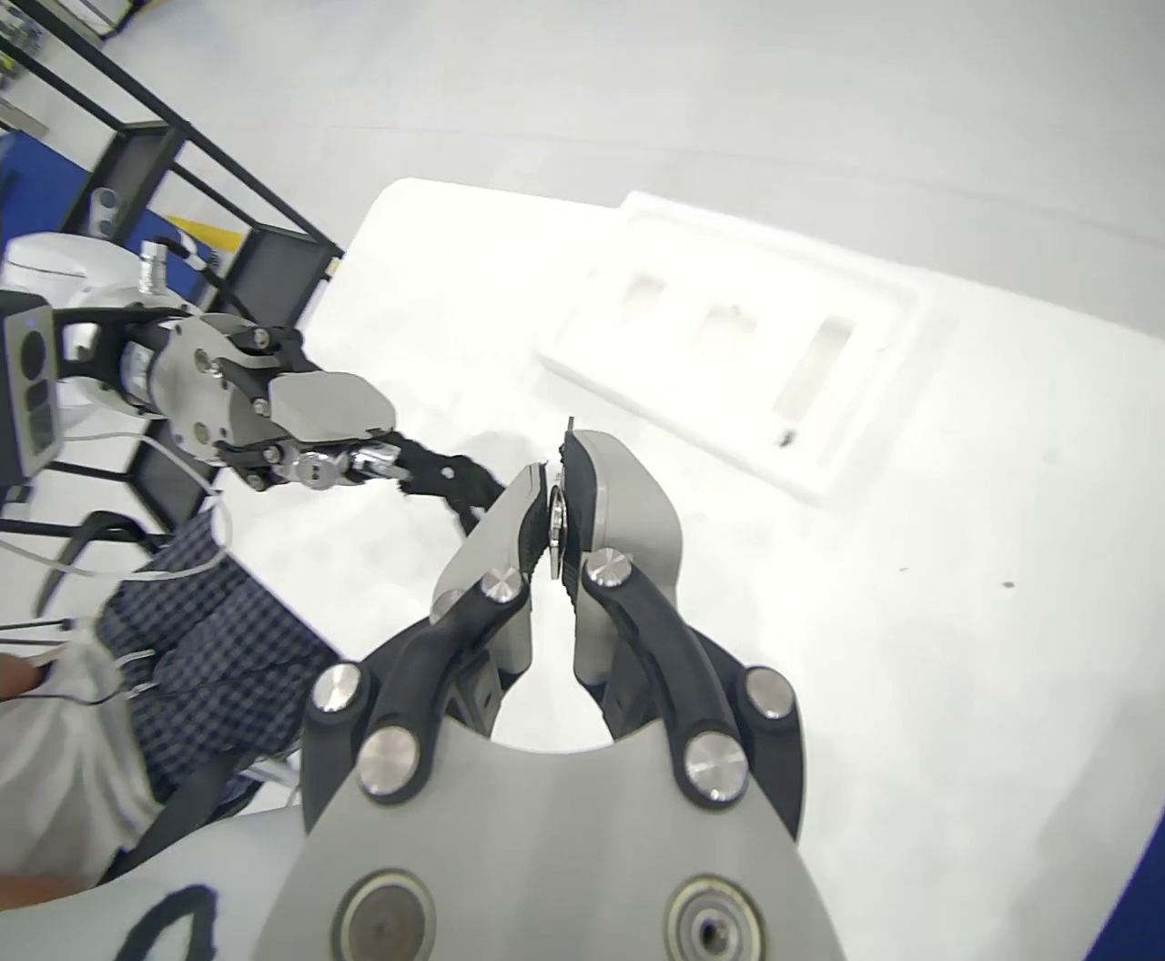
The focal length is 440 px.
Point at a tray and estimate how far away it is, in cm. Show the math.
Location: (774, 265)
Edge pixels: (603, 253), (884, 400)
Size in the image = √((884 - 603)² + (400 - 253)²) = 317 px
True size ≈ 29.7 cm
Depth = focal length × true size / size in the image = 440 × 29.7 / 317 = 41.2 cm
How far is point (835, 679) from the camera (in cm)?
33.8
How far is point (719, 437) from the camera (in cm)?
37.8
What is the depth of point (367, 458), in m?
0.206
